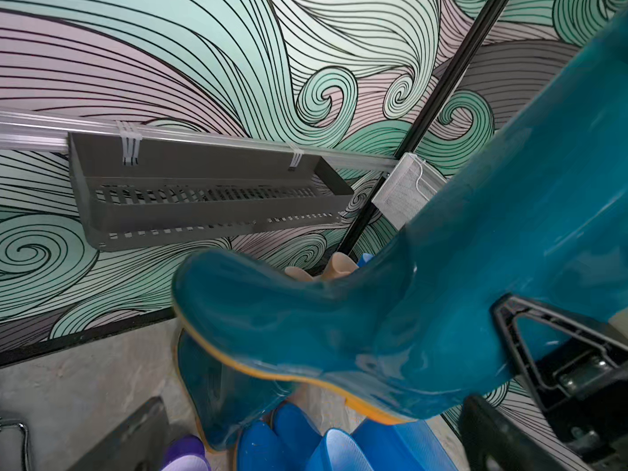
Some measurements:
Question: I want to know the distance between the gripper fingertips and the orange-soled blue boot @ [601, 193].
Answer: 17 centimeters

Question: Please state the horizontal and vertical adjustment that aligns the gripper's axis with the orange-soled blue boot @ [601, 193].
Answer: right: 14 centimeters, up: 4 centimeters

